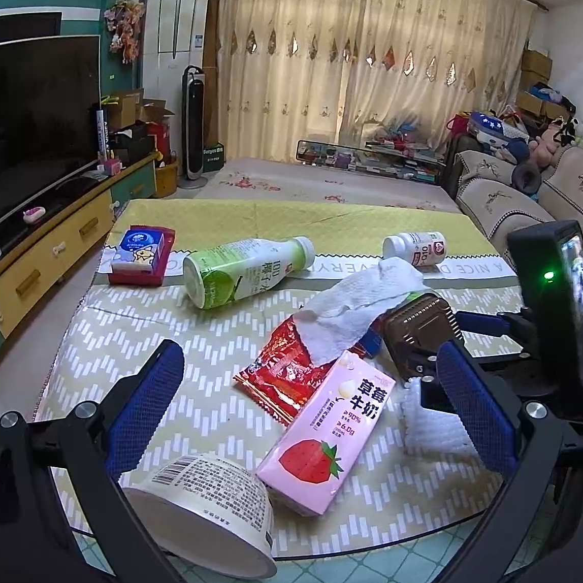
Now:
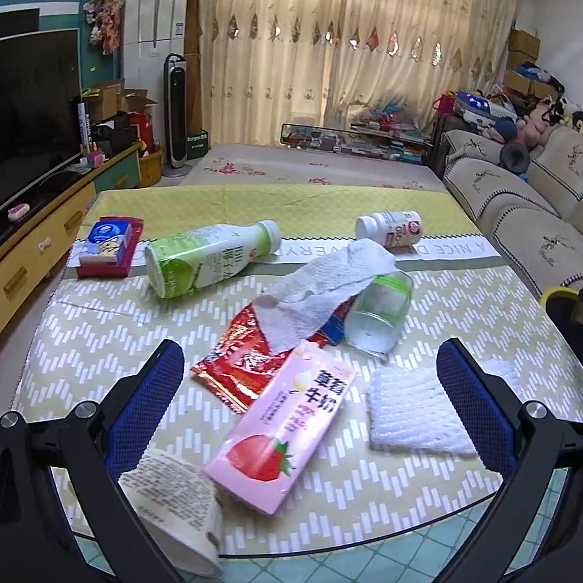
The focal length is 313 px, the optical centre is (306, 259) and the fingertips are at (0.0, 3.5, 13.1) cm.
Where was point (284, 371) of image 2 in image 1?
[329, 380]
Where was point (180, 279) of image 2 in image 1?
[219, 290]
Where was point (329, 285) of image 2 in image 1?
[364, 300]
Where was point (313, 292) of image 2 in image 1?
[349, 307]
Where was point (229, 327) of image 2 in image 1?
[270, 339]
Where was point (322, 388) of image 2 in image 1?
[365, 396]
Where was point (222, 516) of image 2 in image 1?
[273, 518]
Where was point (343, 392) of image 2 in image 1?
[384, 400]
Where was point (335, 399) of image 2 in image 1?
[377, 406]
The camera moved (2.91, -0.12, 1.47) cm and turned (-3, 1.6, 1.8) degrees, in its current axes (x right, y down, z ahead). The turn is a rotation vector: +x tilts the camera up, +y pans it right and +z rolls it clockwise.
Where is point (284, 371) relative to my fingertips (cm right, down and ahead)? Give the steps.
Match in image 1: (329, 380)
Lens distortion: too large to triangulate
Estimated depth ≈ 20.6 cm
Right of the camera ≈ -1.5 cm
Down from the camera ≈ 7.8 cm
Offset = (right, down, depth) - fingertips = (-1.5, 7.8, 20.6) - (0.0, 3.5, 13.1) = (-1.5, 4.3, 7.5) cm
Between the fingers? no
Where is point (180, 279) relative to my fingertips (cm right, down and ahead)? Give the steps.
Match in image 1: (219, 290)
Lens distortion: too large to triangulate
Estimated depth ≈ 28.3 cm
Right of the camera ≈ -12.1 cm
Down from the camera ≈ 1.9 cm
Offset = (right, down, depth) - fingertips = (-12.1, 1.9, 28.3) - (0.0, 3.5, 13.1) = (-12.1, -1.6, 15.2) cm
Between the fingers? no
